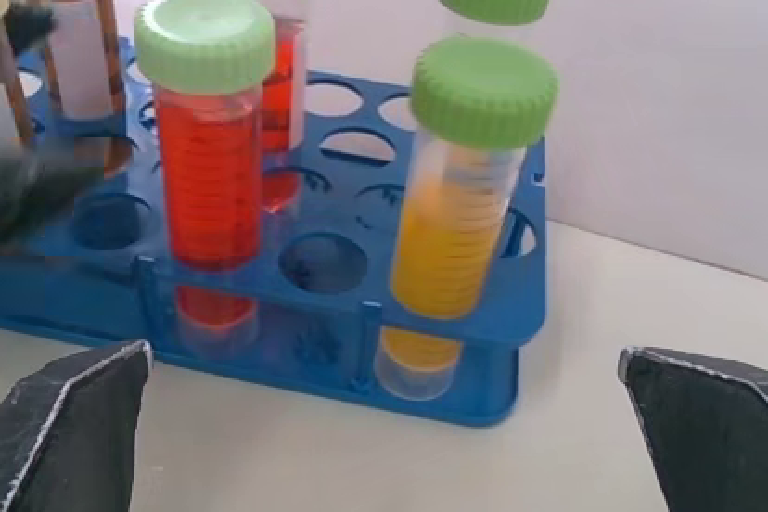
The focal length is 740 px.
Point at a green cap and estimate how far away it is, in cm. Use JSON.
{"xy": [203, 39], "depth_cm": 17.6}
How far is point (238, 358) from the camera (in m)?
0.25
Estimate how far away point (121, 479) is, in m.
0.09
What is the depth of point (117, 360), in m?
0.09
